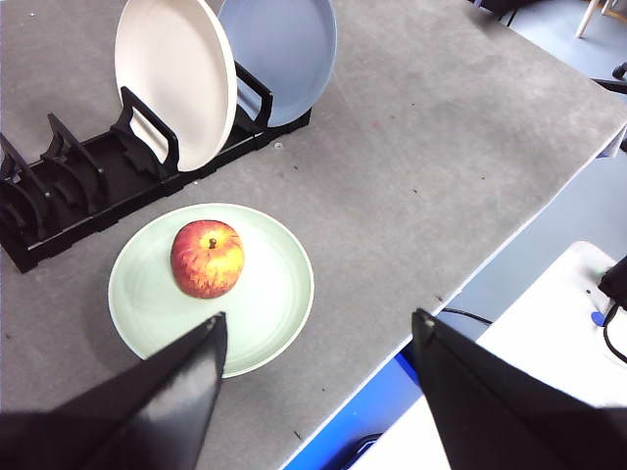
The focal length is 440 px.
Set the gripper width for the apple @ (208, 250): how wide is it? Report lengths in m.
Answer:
The apple @ (208, 250) has a width of 0.070 m.
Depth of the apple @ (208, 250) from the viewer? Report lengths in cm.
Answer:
The distance between the lens and the apple @ (208, 250) is 42.4 cm.
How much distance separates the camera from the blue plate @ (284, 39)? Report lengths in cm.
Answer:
The estimated depth of the blue plate @ (284, 39) from the camera is 58.1 cm.
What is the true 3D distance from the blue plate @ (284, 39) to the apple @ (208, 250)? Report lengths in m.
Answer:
As the crow flies, the blue plate @ (284, 39) to the apple @ (208, 250) is 0.317 m.
